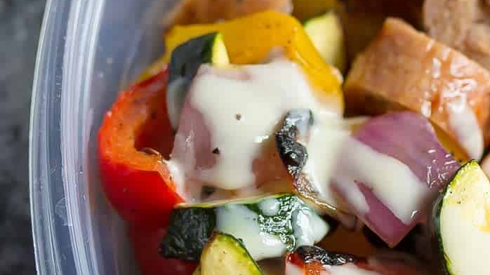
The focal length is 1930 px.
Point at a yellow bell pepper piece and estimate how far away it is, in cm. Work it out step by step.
Position in the image: (264, 43)
Opposite edges: (170, 27), (341, 78)
Apparent size = √((341 - 170)² + (78 - 27)²) = 178 px
Real size ≈ 3.0 cm
Depth = focal length · real size / apparent size = 1930 · 3.0 / 178 = 32.5 cm
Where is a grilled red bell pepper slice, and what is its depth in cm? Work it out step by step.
Position in the image: (139, 153)
Opposite edges: (139, 82), (139, 223)
Apparent size = 223 - 82 = 141 px
Real size ≈ 2.3 cm
Depth = focal length · real size / apparent size = 1930 · 2.3 / 141 = 31.5 cm
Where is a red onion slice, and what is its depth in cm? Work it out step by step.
Position in the image: (393, 172)
Opposite edges: (374, 232), (412, 111)
Apparent size = √((412 - 374)² + (232 - 111)²) = 127 px
Real size ≈ 2.1 cm
Depth = focal length · real size / apparent size = 1930 · 2.1 / 127 = 31.9 cm
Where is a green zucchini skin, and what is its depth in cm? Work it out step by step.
Position in the image: (251, 222)
Opposite edges: (166, 232), (328, 221)
Apparent size = √((328 - 166)² + (232 - 221)²) = 162 px
Real size ≈ 2.6 cm
Depth = focal length · real size / apparent size = 1930 · 2.6 / 162 = 31.0 cm
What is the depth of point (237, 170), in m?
0.312
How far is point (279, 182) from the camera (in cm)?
31.2
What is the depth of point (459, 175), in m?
0.306
